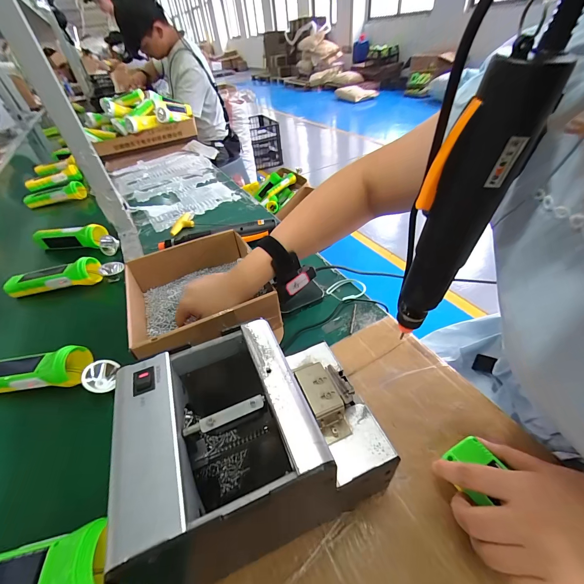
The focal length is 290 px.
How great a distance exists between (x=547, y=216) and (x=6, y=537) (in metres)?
1.131

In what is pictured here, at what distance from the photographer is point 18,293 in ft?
1.773

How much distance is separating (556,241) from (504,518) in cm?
19.7

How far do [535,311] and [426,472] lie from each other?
176mm

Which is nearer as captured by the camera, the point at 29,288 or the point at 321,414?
the point at 321,414

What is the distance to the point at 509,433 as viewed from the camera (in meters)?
0.299

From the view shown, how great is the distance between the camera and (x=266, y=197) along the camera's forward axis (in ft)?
4.368

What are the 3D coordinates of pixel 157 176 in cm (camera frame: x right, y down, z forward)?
(-43.4, -37.1, 93.8)

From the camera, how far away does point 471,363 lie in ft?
1.509

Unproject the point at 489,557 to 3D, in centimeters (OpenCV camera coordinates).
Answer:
(13.7, 18.4, 20.2)

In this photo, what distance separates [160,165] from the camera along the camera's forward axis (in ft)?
3.328

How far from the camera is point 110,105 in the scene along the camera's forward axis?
107.6cm

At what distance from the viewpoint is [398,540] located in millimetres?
244

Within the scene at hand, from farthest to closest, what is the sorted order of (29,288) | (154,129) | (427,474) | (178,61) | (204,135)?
1. (204,135)
2. (178,61)
3. (154,129)
4. (29,288)
5. (427,474)

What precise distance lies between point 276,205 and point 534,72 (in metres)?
1.242

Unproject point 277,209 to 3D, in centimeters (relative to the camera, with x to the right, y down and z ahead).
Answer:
(-6.8, -37.8, 134.3)

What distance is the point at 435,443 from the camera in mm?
297

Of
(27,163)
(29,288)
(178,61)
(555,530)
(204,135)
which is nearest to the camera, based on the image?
(555,530)

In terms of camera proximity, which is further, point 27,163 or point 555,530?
point 27,163

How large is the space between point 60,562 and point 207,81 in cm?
162.1

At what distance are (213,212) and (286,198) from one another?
78.3 centimetres

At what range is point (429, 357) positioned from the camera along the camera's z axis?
14.45 inches

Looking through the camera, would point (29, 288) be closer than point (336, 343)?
No
